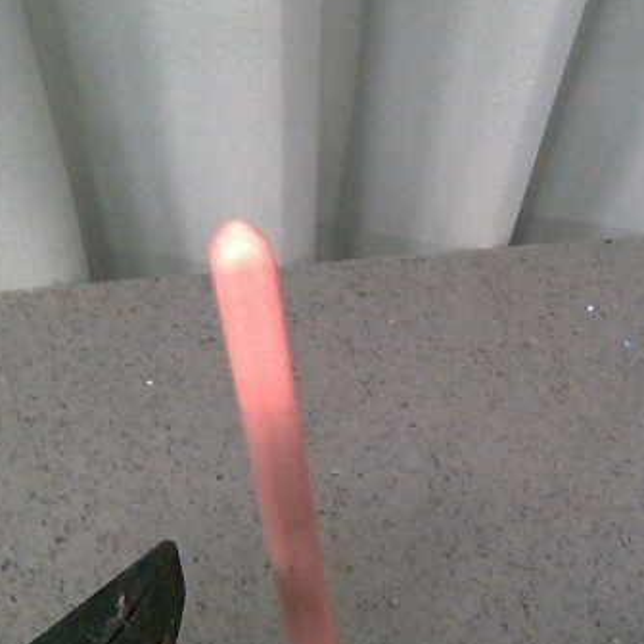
Measured from the fingertips, the chopstick located at x=275, y=497 is 28 mm away.
